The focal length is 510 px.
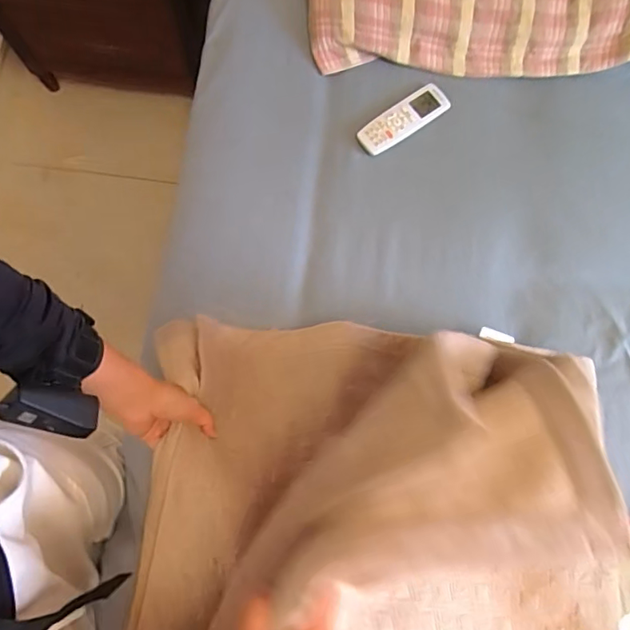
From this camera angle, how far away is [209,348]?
25.27 inches

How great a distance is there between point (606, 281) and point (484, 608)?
49.6 centimetres

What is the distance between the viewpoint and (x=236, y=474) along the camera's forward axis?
0.547m

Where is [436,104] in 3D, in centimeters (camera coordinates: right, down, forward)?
(19.2, -33.1, 79.4)

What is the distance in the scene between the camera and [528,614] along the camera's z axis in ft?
1.940

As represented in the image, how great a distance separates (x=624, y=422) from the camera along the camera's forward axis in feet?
2.341

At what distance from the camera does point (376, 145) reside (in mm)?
784

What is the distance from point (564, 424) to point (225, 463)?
0.341 meters

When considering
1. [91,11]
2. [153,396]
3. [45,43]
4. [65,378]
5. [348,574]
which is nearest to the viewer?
[348,574]

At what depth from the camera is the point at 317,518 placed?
1.283 ft

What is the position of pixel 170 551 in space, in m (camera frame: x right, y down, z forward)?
(-0.162, 0.265, 0.566)

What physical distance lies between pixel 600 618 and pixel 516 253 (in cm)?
48.6

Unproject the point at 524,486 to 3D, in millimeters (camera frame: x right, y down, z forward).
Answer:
(158, 129, 380)

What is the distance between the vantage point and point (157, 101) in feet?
4.586

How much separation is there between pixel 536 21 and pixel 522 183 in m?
0.244

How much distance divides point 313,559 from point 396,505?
0.069 meters

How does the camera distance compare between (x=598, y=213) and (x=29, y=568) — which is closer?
(x=29, y=568)

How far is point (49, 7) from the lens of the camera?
109.2 centimetres

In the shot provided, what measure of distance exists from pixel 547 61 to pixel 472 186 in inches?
9.21

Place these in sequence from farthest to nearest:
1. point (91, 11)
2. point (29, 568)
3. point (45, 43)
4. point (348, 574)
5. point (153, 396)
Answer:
point (45, 43), point (91, 11), point (153, 396), point (29, 568), point (348, 574)

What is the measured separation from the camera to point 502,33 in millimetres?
783

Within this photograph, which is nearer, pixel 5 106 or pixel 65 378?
pixel 65 378
